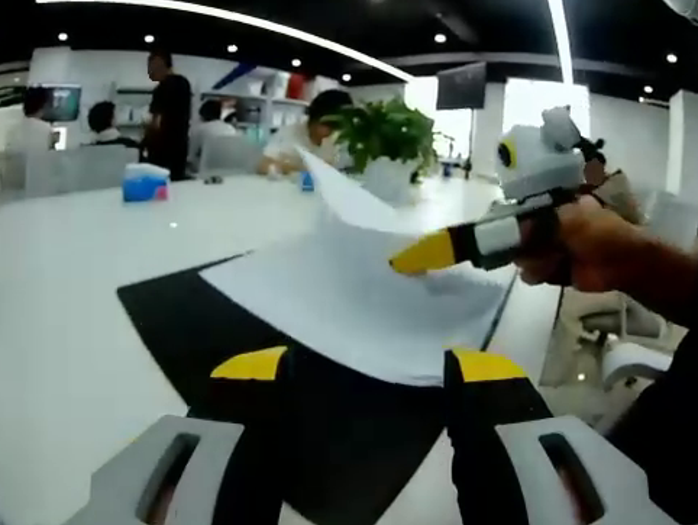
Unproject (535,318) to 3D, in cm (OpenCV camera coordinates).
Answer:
(19.3, 6.4, 27.7)

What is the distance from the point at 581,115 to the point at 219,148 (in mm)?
5475

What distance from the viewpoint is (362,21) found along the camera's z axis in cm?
355.7

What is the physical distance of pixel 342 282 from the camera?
33.7 cm

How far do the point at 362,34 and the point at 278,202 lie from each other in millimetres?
4905

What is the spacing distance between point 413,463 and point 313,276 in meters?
0.246

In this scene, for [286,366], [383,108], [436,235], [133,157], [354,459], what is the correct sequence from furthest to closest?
[133,157], [383,108], [436,235], [354,459], [286,366]

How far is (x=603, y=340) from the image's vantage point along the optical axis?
41.53 inches

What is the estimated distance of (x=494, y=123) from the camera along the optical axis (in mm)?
4602

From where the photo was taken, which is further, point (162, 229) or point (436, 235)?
point (162, 229)

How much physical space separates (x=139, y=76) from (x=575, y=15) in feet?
20.712

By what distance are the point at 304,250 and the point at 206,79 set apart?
18.221 feet

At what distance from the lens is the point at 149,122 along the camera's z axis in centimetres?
176.2

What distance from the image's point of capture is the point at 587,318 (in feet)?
3.032

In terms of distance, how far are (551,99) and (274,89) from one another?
493.3cm

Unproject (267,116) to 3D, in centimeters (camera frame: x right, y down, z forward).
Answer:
(-141.5, -241.3, 462.9)

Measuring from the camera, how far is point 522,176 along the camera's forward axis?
21.1 centimetres

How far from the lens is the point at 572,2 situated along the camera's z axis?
175.2cm

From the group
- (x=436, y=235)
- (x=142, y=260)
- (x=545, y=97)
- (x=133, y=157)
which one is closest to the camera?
(x=436, y=235)

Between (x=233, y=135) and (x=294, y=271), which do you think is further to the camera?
(x=233, y=135)

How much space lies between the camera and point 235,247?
0.417m

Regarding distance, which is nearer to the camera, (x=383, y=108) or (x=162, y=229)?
(x=162, y=229)

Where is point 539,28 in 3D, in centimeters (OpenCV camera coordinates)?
(263.8, -314.1, 267.6)
